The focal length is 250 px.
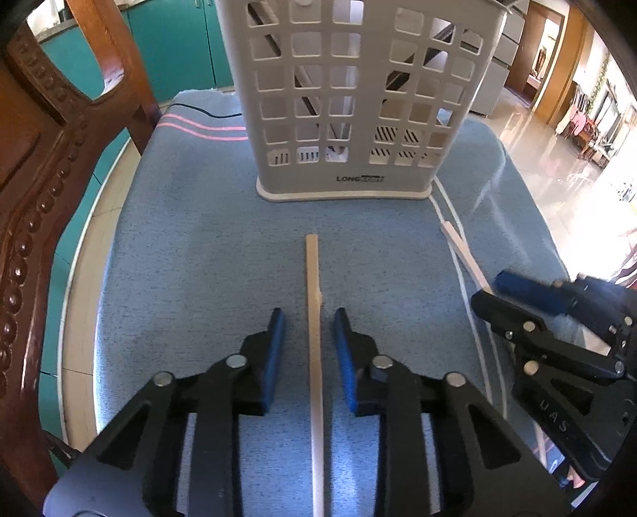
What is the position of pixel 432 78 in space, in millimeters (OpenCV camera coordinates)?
(63, -90, 87)

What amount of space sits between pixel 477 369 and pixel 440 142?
141mm

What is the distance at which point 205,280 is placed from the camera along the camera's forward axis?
13.7 centimetres

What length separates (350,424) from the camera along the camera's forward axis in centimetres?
9.9

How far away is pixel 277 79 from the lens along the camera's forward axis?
0.092 meters

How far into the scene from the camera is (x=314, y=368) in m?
0.113

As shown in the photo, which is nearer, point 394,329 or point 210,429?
point 210,429

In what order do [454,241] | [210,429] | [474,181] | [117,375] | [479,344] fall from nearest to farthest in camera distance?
[210,429]
[117,375]
[479,344]
[454,241]
[474,181]

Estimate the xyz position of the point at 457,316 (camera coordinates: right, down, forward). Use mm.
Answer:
(90, 36, 125)

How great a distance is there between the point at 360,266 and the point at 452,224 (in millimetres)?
82

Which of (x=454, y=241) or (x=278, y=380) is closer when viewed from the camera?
(x=278, y=380)

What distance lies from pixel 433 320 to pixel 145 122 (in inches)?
11.52

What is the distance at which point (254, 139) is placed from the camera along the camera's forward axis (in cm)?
12.5

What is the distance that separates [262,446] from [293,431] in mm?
18

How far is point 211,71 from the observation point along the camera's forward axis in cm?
100.6

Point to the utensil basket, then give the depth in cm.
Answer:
(358,100), 10.3 cm

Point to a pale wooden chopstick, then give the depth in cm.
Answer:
(313, 302), 12.9 cm

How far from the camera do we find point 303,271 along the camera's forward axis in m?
0.141

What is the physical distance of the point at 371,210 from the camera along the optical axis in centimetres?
16.4

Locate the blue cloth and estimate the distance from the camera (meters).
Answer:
[191, 255], 0.144 meters
